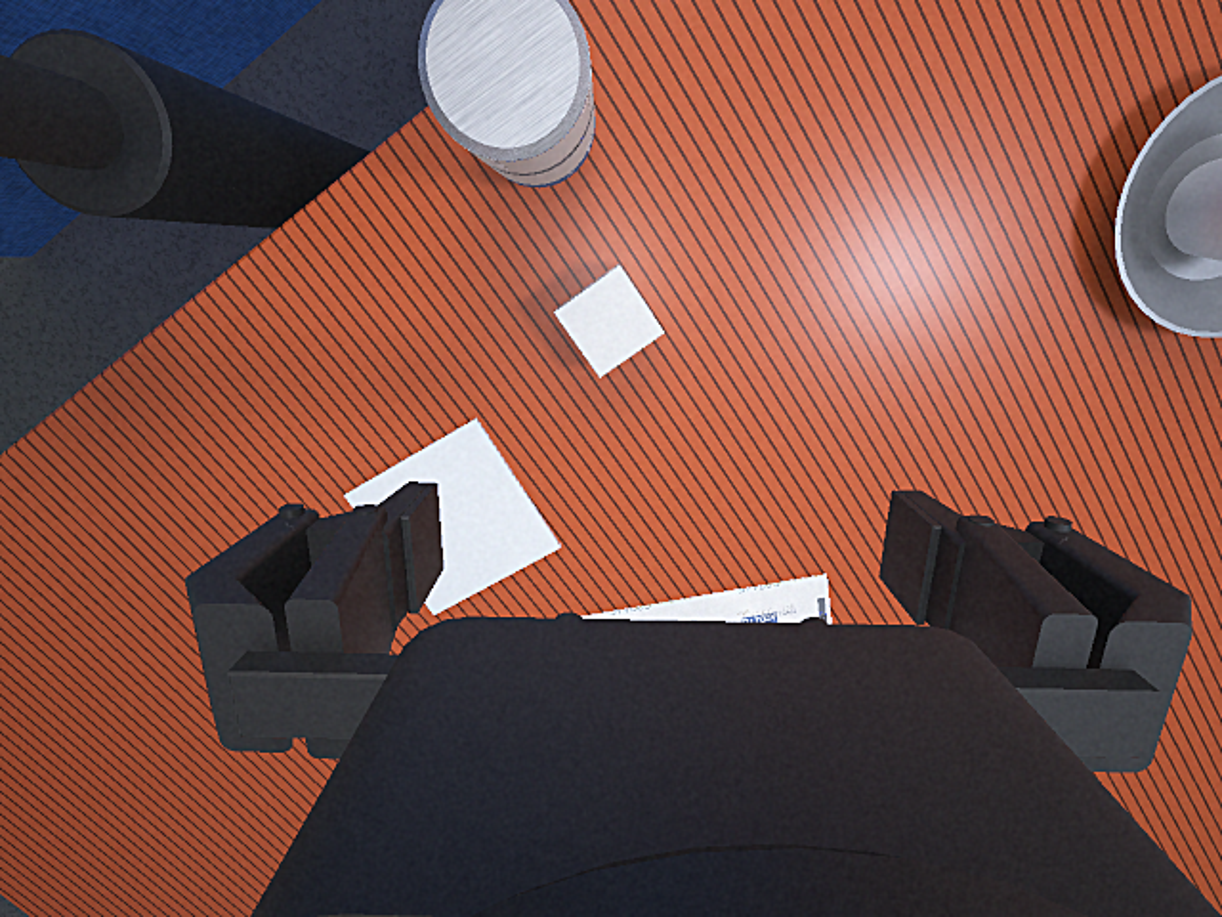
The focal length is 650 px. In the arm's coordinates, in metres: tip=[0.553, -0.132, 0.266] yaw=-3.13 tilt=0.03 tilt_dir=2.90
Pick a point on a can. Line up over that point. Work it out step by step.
Can: at (510, 85)
Where the gripper would land: (627, 361)
Error right in the image ≈ -0.052 m
Error up in the image ≈ 0.125 m
Image right, in the arm's axes = (cos(yaw), sin(yaw)) = (cos(-3.13), sin(-3.13)) = (-1.000, -0.012)
Image up, in the arm's axes = (-sin(yaw), cos(yaw)) = (0.012, -1.000)
Move = error right · image right + error up · image up = -0.052 · (-1.000, -0.012) + 0.125 · (0.012, -1.000) = (0.053, -0.124) m
New position = tip + move = (0.553, -0.132) + (0.053, -0.124) = (0.606, -0.256) m
Length of the move = √(0.053² + (-0.124)²) = 0.135 m
Lined up before moving (within 0.02 m)? 0.135 ≥ 0.02, so no
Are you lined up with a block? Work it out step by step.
Block: at (608, 321)
Where the gripper would land: (627, 361)
Error right in the image ≈ -0.013 m
Error up in the image ≈ 0.028 m
Image right, in the arm's axes = (cos(yaw), sin(yaw)) = (cos(-3.13), sin(-3.13)) = (-1.000, -0.012)
Image up, in the arm's axes = (-sin(yaw), cos(yaw)) = (0.012, -1.000)
Move = error right · image right + error up · image up = -0.013 · (-1.000, -0.012) + 0.028 · (0.012, -1.000) = (0.013, -0.028) m
New position = tip + move = (0.553, -0.132) + (0.013, -0.028) = (0.566, -0.160) m
Length of the move = √(0.013² + (-0.028)²) = 0.031 m
Lined up (within 0.02 m)? 0.031 ≥ 0.02, so no
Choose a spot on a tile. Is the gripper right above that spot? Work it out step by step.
Tile: at (472, 512)
Where the gripper would land: (627, 361)
Error right in the image ≈ -0.101 m
Error up in the image ≈ -0.101 m
Image right, in the arm's axes = (cos(yaw), sin(yaw)) = (cos(-3.13), sin(-3.13)) = (-1.000, -0.012)
Image up, in the arm's axes = (-sin(yaw), cos(yaw)) = (0.012, -1.000)
Move = error right · image right + error up · image up = -0.101 · (-1.000, -0.012) + (-0.101) · (0.012, -1.000) = (0.100, 0.102) m
New position = tip + move = (0.553, -0.132) + (0.100, 0.102) = (0.653, -0.030) m
Length of the move = √(0.100² + 0.102²) = 0.143 m
Lined up (within 0.02 m)? 0.143 ≥ 0.02, so no
